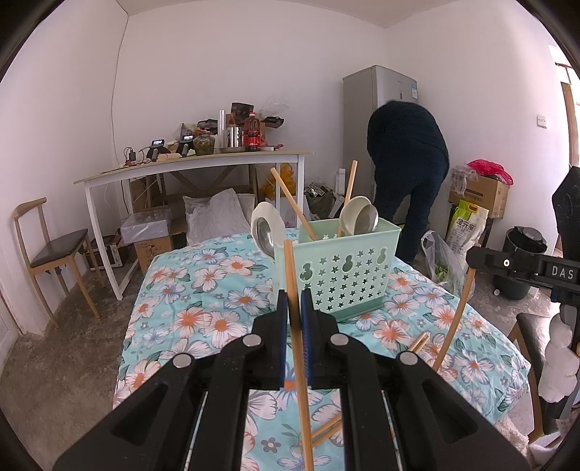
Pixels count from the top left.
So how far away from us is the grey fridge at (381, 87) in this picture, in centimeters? Close to 150.5 cm.
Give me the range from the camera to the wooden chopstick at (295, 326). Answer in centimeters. Roughly 10.8 cm.
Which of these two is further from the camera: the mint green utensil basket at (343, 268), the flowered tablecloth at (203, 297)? Looks like the flowered tablecloth.
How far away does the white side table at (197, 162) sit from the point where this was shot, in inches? It's roughly 33.8 in from the lens.
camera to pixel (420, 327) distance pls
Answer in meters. It's roughly 0.286 m from the lens.
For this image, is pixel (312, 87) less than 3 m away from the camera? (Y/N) Y
